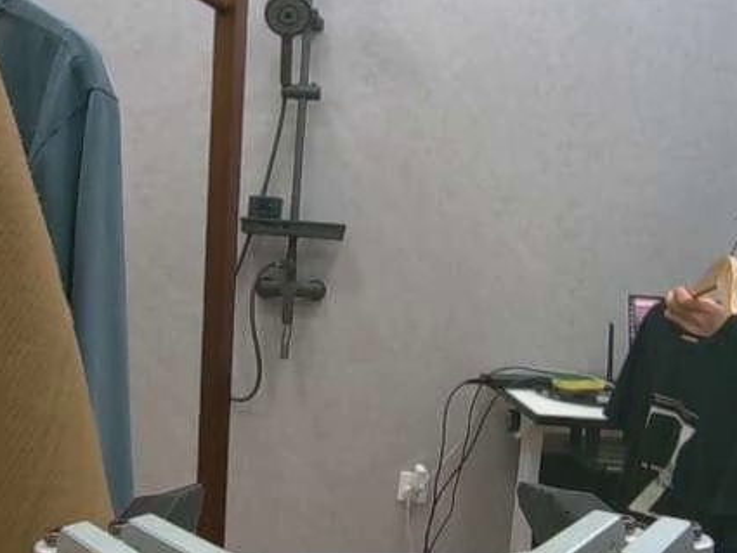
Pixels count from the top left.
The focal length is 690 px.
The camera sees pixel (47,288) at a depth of 40.6 centimetres.
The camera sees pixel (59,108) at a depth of 50.8 centimetres.
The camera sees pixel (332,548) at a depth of 194.8 centimetres.
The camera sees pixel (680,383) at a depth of 108.0 centimetres.
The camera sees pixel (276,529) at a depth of 193.9 centimetres.
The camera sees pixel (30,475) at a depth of 39.5 centimetres.
